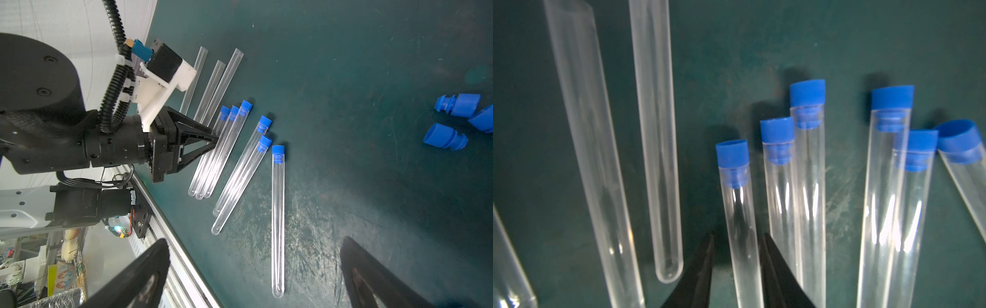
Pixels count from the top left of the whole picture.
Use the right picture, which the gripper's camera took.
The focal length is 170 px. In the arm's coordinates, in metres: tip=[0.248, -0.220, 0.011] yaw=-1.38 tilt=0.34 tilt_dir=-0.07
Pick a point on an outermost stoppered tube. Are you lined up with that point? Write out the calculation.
Outermost stoppered tube: at (737, 203)
Where the gripper would land: (737, 247)
Error right in the image ~ -0.001 m
Error up in the image ~ 0.027 m
Image right, in the arm's axes = (cos(yaw), sin(yaw)) = (cos(-1.38), sin(-1.38)) = (0.190, -0.982)
Image up, in the arm's axes = (-sin(yaw), cos(yaw)) = (0.982, 0.190)
Move = error right * image right + error up * image up = -0.001 * (0.190, -0.982) + 0.027 * (0.982, 0.190) = (0.026, 0.006) m
New position = tip + move = (0.248, -0.220) + (0.026, 0.006) = (0.274, -0.214) m
Length of the move = sqrt(0.026**2 + 0.006**2) = 0.027 m
Lined up (within 0.02 m)? 0.027 >= 0.02, so no
